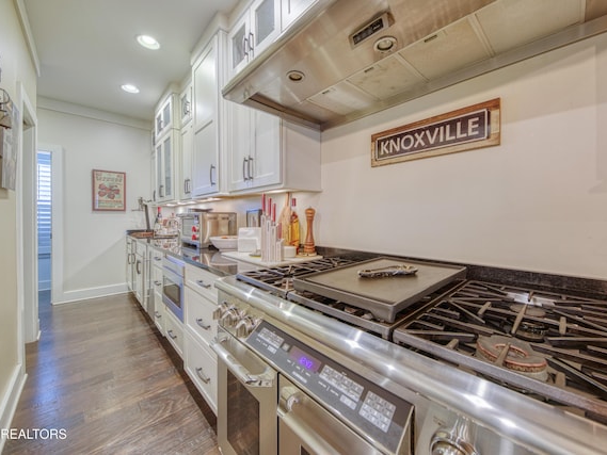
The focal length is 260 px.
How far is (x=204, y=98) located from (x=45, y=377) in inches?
93.7

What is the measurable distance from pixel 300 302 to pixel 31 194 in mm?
3047

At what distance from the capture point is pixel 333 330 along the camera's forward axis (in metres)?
0.62

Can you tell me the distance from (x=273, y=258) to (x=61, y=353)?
86.4 inches

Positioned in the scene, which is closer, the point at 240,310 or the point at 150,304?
the point at 240,310

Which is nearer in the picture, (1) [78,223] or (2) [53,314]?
(2) [53,314]

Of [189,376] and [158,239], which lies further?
[158,239]

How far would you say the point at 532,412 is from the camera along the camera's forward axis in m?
0.36

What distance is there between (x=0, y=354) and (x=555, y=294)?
2541 millimetres

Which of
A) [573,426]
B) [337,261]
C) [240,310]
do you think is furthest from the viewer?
[337,261]

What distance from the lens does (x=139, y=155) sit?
414cm

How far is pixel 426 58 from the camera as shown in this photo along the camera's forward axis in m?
0.96

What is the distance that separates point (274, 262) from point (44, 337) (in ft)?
8.77

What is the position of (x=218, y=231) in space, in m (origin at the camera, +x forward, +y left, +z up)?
(2.26, 0.72, -0.04)

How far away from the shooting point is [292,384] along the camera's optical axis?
0.70 meters

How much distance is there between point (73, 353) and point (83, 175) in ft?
8.33

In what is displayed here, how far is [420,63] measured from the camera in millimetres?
994

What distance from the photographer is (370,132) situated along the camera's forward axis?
1361 millimetres

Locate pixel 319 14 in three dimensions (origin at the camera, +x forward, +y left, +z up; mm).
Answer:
(746, -47, 602)

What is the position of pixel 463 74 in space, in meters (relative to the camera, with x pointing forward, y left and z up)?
(1.01, -0.63, 0.60)

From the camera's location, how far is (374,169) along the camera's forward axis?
1.35 m

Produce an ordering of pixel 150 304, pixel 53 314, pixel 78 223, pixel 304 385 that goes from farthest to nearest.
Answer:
pixel 78 223 > pixel 53 314 > pixel 150 304 > pixel 304 385

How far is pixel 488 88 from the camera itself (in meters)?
0.97
